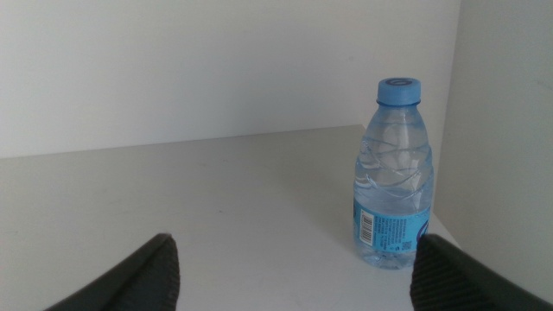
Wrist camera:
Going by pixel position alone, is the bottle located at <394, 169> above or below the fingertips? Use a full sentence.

In the photo, the bottle located at <394, 169> is above the fingertips.

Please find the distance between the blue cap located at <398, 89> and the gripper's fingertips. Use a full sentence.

The gap between the jaw tips and the blue cap located at <398, 89> is about 0.215 metres.

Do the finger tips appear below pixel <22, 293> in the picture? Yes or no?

No.

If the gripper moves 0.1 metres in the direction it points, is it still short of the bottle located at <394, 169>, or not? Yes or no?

Yes

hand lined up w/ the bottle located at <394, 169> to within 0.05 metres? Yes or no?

No

